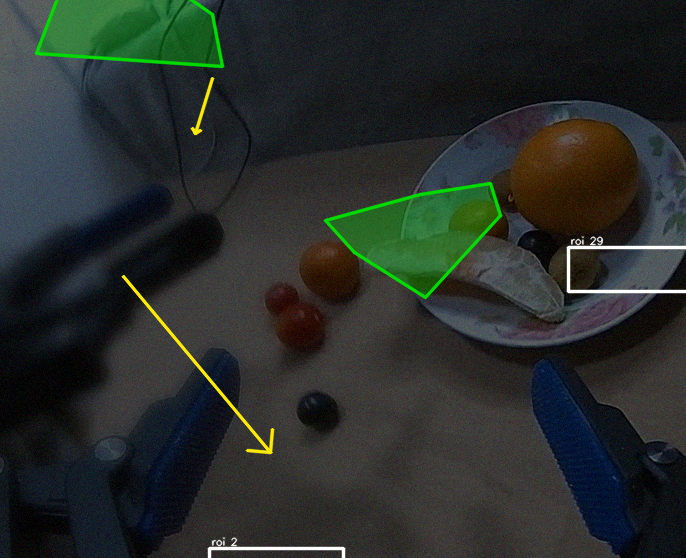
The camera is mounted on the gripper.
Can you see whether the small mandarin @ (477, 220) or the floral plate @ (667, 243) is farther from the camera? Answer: Of the pair the small mandarin @ (477, 220) and the floral plate @ (667, 243), the one farther out is the small mandarin.
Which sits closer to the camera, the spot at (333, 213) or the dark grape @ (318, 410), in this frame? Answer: Between the spot at (333, 213) and the dark grape @ (318, 410), the one more in the foreground is the dark grape @ (318, 410).
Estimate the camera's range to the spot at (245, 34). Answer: Looking through the camera, the spot at (245, 34) is about 0.338 m away.
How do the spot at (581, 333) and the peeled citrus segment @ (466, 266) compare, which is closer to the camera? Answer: Looking at the spot at (581, 333) and the peeled citrus segment @ (466, 266), the camera sits closer to the spot at (581, 333).
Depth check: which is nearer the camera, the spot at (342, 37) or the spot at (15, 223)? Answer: Between the spot at (342, 37) and the spot at (15, 223), the one closer to the camera is the spot at (342, 37).
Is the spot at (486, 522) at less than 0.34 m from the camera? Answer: yes
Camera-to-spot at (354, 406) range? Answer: From the lens, the spot at (354, 406) is about 0.265 m away.
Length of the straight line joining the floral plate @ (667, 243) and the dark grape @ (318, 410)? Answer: As the crow flies, the floral plate @ (667, 243) to the dark grape @ (318, 410) is 0.211 m.
